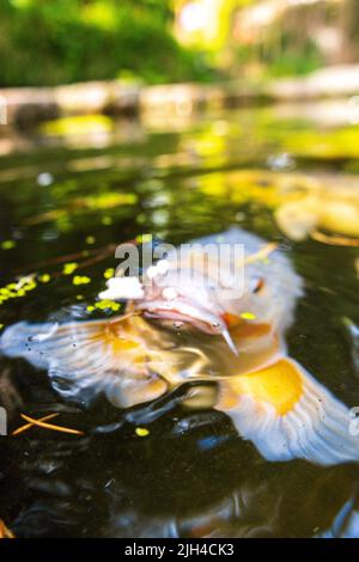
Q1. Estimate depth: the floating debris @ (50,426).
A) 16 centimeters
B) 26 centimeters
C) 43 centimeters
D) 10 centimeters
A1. C

